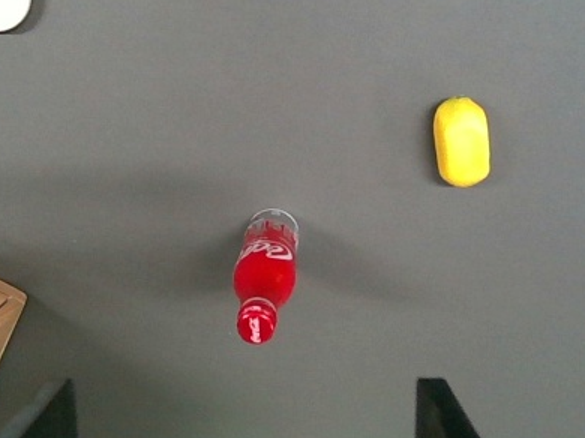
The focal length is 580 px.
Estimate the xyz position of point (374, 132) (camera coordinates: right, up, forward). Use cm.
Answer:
(7.7, 8.2, 54.7)

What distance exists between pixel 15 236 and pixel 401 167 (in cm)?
39.9

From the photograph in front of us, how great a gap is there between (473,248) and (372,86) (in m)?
0.192

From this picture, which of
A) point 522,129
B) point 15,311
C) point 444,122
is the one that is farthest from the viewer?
point 15,311

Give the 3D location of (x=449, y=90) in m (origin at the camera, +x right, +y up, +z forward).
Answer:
(0.144, 0.119, 0.532)

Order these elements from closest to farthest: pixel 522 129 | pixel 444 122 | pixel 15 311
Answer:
pixel 444 122, pixel 522 129, pixel 15 311

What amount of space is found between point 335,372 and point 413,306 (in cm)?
11.2

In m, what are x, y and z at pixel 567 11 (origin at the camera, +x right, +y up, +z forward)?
(0.243, 0.184, 0.507)

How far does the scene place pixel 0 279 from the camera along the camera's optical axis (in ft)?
1.995

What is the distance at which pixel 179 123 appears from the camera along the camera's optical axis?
54.8 centimetres

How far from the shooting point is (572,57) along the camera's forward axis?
52.0 cm

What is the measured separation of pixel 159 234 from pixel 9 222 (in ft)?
0.516

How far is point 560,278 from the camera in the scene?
1.942 ft

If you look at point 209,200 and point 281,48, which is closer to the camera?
point 281,48

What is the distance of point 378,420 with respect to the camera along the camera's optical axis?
653 mm

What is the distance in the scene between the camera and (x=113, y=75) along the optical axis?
534 mm

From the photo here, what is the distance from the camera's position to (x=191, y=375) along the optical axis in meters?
0.641

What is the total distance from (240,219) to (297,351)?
16.0 centimetres

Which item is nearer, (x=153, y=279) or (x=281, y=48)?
(x=281, y=48)

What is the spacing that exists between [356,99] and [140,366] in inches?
14.57

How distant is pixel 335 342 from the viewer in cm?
62.2

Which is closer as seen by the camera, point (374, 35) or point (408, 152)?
point (374, 35)

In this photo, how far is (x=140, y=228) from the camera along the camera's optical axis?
0.585 metres
